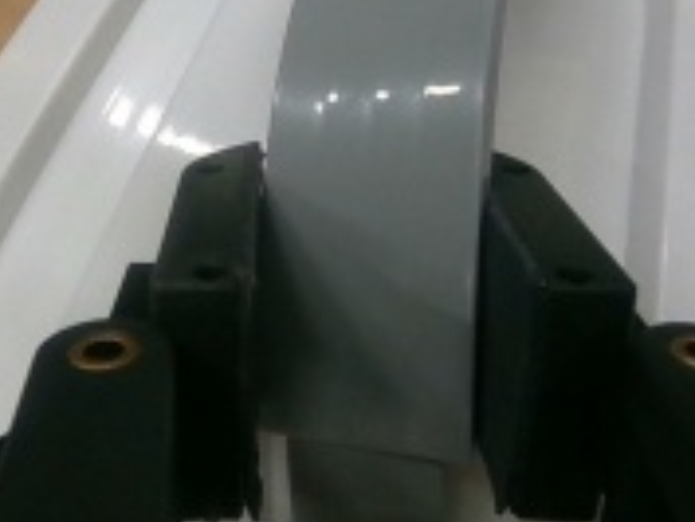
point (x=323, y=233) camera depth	3.7 inches
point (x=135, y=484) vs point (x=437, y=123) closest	point (x=135, y=484)
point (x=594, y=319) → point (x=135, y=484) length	1.6 inches
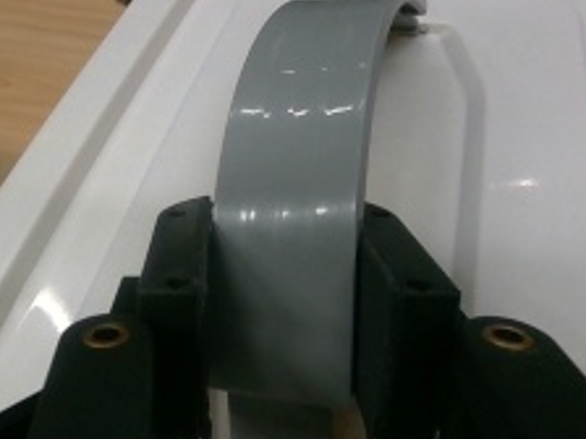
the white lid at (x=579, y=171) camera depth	6.5 inches
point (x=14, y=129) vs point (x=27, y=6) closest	point (x=14, y=129)
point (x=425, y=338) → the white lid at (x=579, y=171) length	4.4 inches
